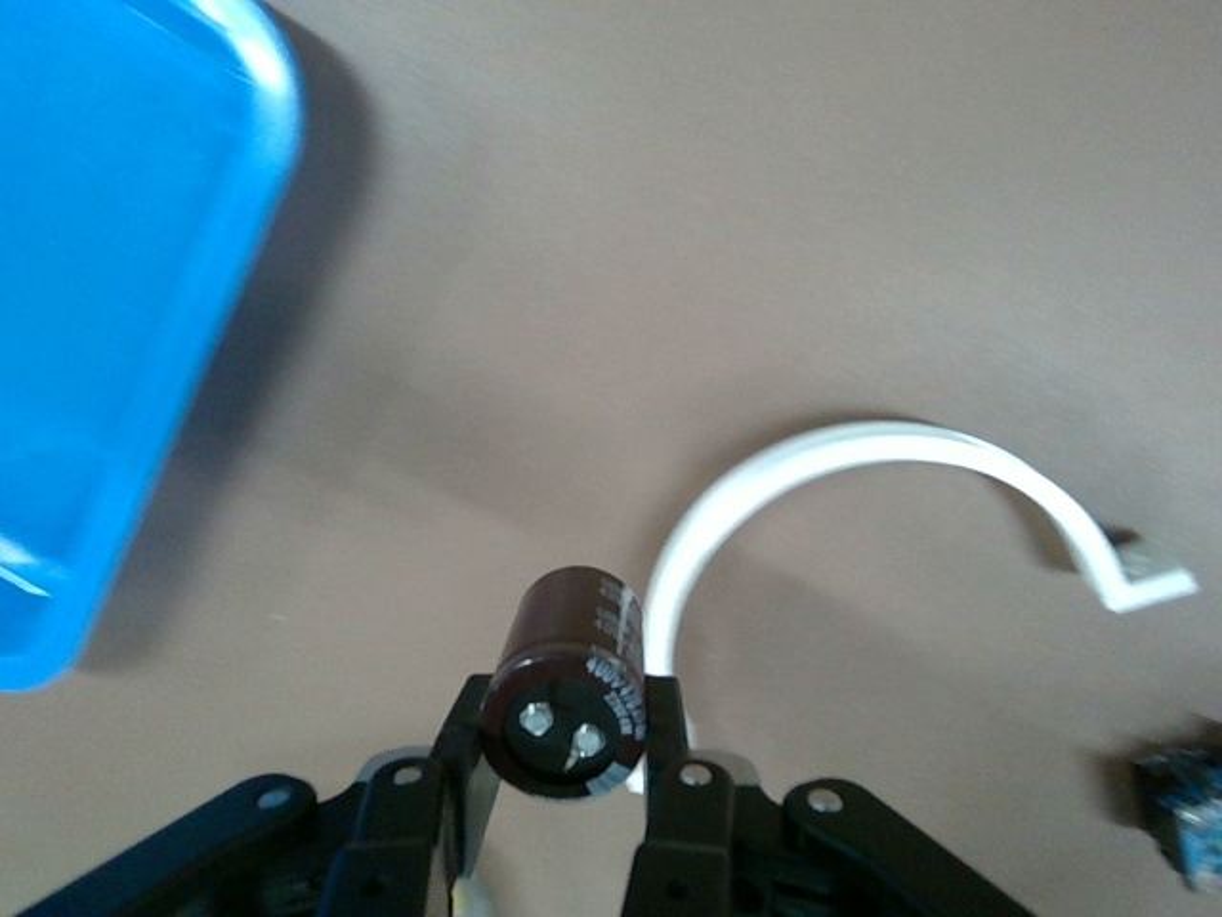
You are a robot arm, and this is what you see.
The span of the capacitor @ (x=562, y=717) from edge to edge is 2.7 cm.
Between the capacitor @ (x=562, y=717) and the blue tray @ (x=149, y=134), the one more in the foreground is the capacitor.
